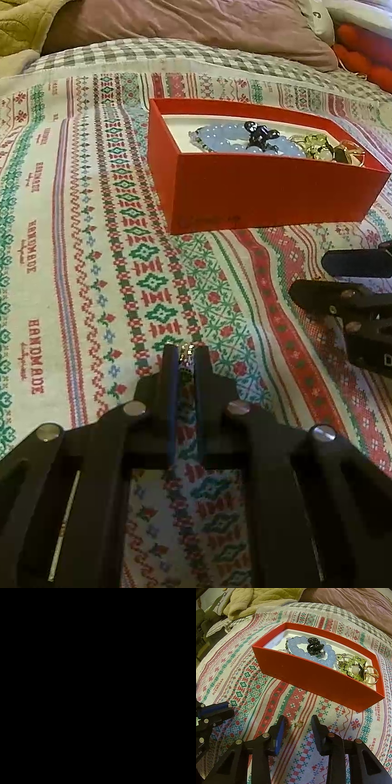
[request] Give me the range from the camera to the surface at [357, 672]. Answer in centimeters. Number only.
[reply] 10.8
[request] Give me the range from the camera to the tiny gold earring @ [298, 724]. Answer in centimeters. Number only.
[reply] 11.2
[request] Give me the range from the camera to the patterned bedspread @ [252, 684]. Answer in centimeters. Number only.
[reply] 14.0
